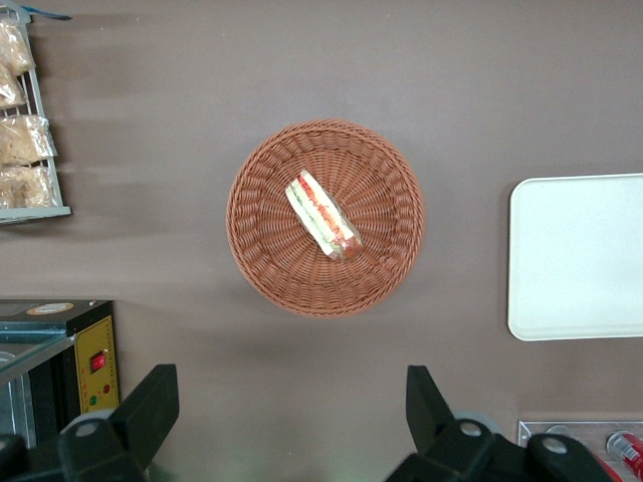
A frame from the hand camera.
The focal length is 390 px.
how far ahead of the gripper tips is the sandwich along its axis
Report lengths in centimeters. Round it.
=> 38 cm
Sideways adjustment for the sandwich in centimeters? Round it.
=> right: 1 cm
